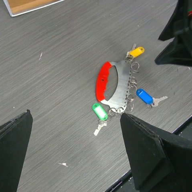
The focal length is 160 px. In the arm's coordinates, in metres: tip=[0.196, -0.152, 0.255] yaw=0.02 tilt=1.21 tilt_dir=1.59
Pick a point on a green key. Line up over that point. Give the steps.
Green key: at (99, 111)
Spot straight below the gripper: (77, 136)
Offset right in the picture ≈ 0.053 m
Offset up in the picture ≈ 0.060 m
Picture right, in the arm's axes = (cos(yaw), sin(yaw)) = (cos(0.02), sin(0.02)) = (1.000, 0.020)
Picture up, in the arm's axes = (-sin(yaw), cos(yaw)) = (-0.020, 1.000)
Move = offset right × picture right + offset up × picture up = 0.053 × (1.000, 0.020) + 0.060 × (-0.020, 1.000) = (0.052, 0.061) m
Goal = tip + move = (0.196, -0.152) + (0.052, 0.061) = (0.248, -0.091) m
Length of the move = √(0.052² + 0.061²) = 0.080 m
Already lined up (within 0.02 m)? 0.080 ≥ 0.02, so no
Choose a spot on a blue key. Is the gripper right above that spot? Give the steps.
Blue key: at (144, 97)
Spot straight below the gripper: (77, 136)
Offset right in the picture ≈ 0.173 m
Offset up in the picture ≈ 0.098 m
Picture right, in the arm's axes = (cos(yaw), sin(yaw)) = (cos(0.02), sin(0.02)) = (1.000, 0.020)
Picture up, in the arm's axes = (-sin(yaw), cos(yaw)) = (-0.020, 1.000)
Move = offset right × picture right + offset up × picture up = 0.173 × (1.000, 0.020) + 0.098 × (-0.020, 1.000) = (0.171, 0.101) m
Goal = tip + move = (0.196, -0.152) + (0.171, 0.101) = (0.367, -0.051) m
Length of the move = √(0.171² + 0.101²) = 0.199 m
Lined up (within 0.02 m)? 0.199 ≥ 0.02, so no
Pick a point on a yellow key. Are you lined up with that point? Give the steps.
Yellow key: at (136, 52)
Spot straight below the gripper: (77, 136)
Offset right in the picture ≈ 0.168 m
Offset up in the picture ≈ 0.228 m
Picture right, in the arm's axes = (cos(yaw), sin(yaw)) = (cos(0.02), sin(0.02)) = (1.000, 0.020)
Picture up, in the arm's axes = (-sin(yaw), cos(yaw)) = (-0.020, 1.000)
Move = offset right × picture right + offset up × picture up = 0.168 × (1.000, 0.020) + 0.228 × (-0.020, 1.000) = (0.163, 0.231) m
Goal = tip + move = (0.196, -0.152) + (0.163, 0.231) = (0.359, 0.079) m
Length of the move = √(0.163² + 0.231²) = 0.283 m
Lined up (within 0.02 m)? 0.283 ≥ 0.02, so no
